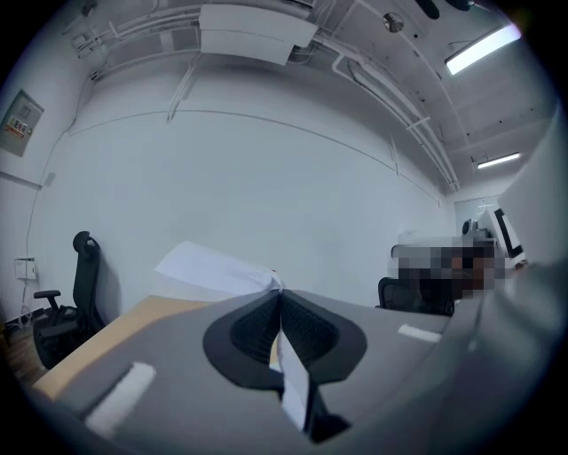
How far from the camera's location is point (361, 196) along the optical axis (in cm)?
119.4

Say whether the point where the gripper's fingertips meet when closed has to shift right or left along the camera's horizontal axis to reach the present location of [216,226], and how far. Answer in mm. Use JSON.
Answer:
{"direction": "left", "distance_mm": 421}

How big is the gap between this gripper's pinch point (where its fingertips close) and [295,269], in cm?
86.8

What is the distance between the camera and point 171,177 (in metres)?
0.70

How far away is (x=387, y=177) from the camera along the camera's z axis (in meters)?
1.40

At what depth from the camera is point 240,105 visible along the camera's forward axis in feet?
2.85

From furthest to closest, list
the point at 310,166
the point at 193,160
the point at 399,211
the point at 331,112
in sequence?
1. the point at 399,211
2. the point at 331,112
3. the point at 310,166
4. the point at 193,160

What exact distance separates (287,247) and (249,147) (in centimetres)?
76.8

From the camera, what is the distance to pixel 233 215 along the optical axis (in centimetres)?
82.7

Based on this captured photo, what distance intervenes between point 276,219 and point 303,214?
0.21 metres

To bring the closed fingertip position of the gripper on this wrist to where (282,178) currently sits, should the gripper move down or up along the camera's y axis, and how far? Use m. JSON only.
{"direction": "up", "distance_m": 0.400}

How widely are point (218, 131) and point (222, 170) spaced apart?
321mm

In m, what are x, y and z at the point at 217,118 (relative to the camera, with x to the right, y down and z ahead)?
(-0.491, -0.821, 0.806)

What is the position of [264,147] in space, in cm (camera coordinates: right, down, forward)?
(-13.4, -58.6, 91.1)

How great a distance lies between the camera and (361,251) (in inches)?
45.17

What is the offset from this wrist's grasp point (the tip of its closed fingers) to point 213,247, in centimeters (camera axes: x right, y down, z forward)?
(-43.6, 8.3, 66.7)

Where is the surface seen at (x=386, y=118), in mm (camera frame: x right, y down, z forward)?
(1905, -1955, 1675)

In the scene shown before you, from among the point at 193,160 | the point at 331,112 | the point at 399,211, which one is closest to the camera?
the point at 193,160

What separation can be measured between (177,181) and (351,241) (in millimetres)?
1410

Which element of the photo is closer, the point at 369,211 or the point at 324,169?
the point at 324,169

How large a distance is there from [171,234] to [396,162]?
2.73 meters

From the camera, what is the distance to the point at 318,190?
3.382ft

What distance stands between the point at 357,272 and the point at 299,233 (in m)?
0.70

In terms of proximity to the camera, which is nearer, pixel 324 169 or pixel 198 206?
pixel 198 206

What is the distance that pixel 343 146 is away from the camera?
1.17m

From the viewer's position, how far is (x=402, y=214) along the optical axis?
147.0cm

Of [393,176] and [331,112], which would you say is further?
[393,176]
